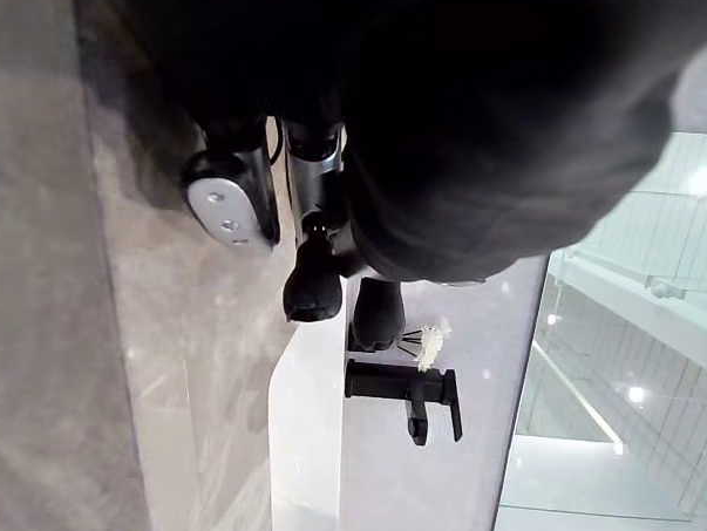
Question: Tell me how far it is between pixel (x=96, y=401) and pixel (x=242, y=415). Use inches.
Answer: 2.1in

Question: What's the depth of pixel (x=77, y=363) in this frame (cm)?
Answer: 6.6cm

